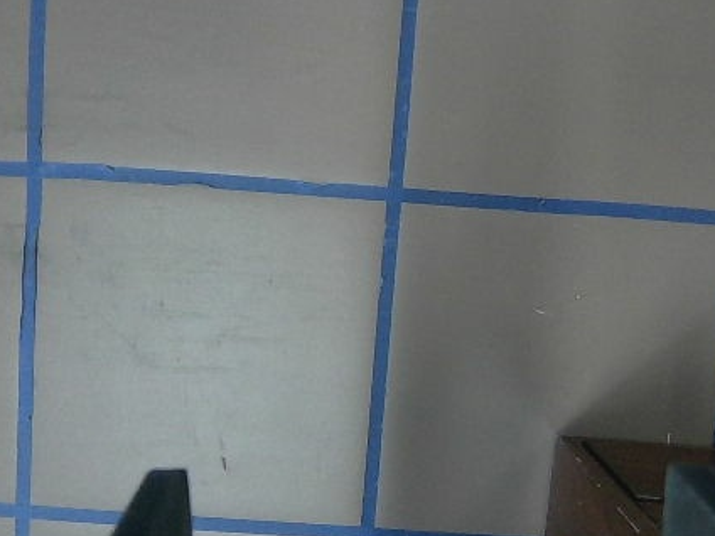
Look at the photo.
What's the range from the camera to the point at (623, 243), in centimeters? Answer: 52.9
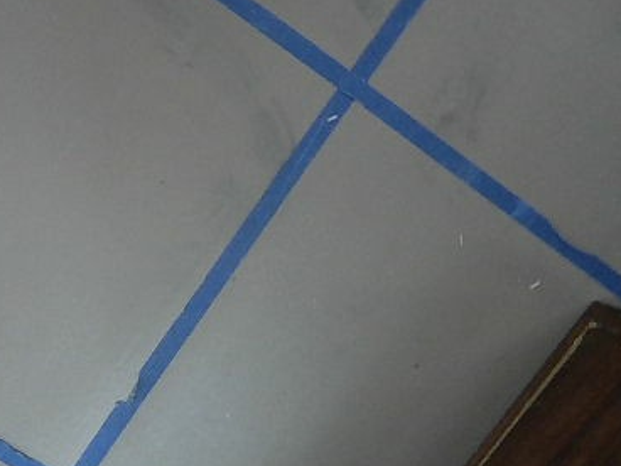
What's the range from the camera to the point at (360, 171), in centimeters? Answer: 38.2
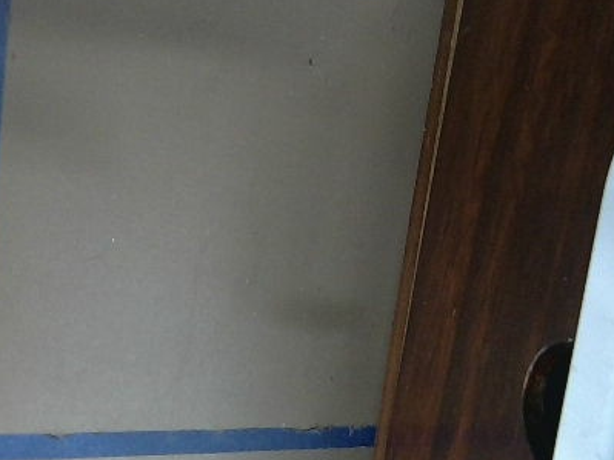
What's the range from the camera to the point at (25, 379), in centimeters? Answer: 26.2
